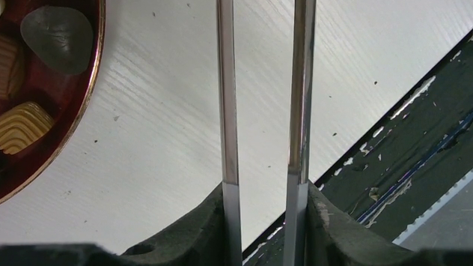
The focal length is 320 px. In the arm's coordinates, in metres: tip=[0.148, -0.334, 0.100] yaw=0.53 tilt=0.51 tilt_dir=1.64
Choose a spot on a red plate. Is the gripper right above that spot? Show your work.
Red plate: at (90, 75)
Going straight down, the gripper lands at: (236, 118)
Offset right in the image ≈ -0.080 m
Offset up in the image ≈ 0.042 m
Image right, in the arm's axes = (cos(yaw), sin(yaw)) = (cos(0.53), sin(0.53)) = (0.863, 0.506)
Image up, in the arm's axes = (-sin(yaw), cos(yaw)) = (-0.506, 0.863)
Move = offset right × image right + offset up × image up = -0.080 × (0.863, 0.506) + 0.042 × (-0.506, 0.863) = (-0.090, -0.004) m
New position = tip + move = (0.148, -0.334) + (-0.090, -0.004) = (0.058, -0.338) m
Length of the move = √((-0.090)² + (-0.004)²) = 0.090 m
Lined up (within 0.02 m)? 0.090 ≥ 0.02, so no
